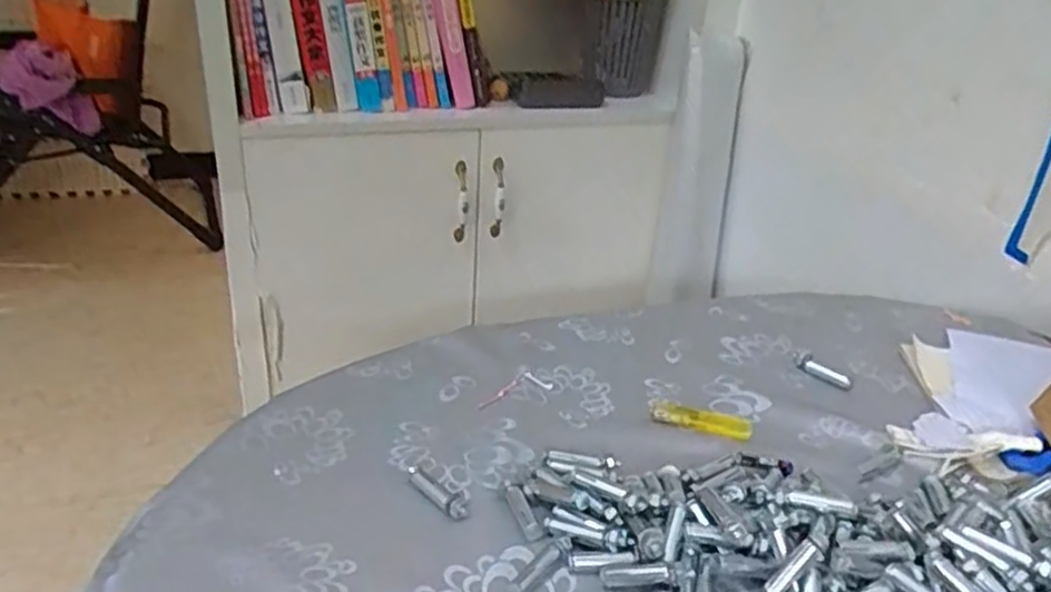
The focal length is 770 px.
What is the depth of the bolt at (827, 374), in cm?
68.9
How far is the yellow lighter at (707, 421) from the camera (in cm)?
61.6
